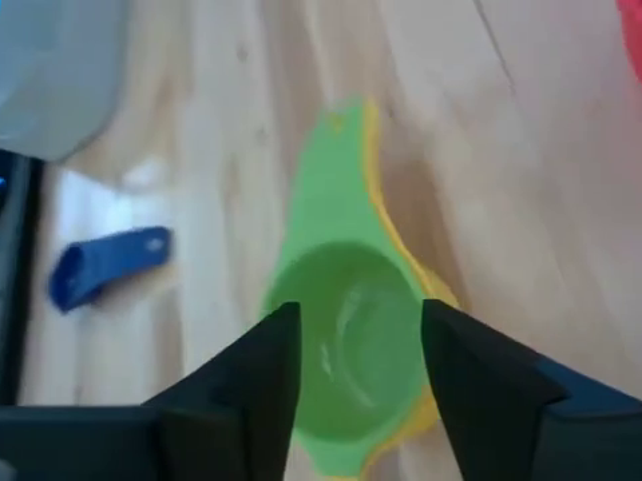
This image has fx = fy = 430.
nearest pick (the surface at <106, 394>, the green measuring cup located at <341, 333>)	The green measuring cup located at <341, 333>
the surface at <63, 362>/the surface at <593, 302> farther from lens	The surface at <63, 362>
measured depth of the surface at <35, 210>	45.3 centimeters
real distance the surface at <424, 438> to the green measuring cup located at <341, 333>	5.2 centimeters
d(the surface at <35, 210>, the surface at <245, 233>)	32.4 centimeters
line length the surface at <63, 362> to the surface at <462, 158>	34.2 centimeters
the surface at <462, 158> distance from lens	18.9 centimeters
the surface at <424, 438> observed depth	16.8 centimeters
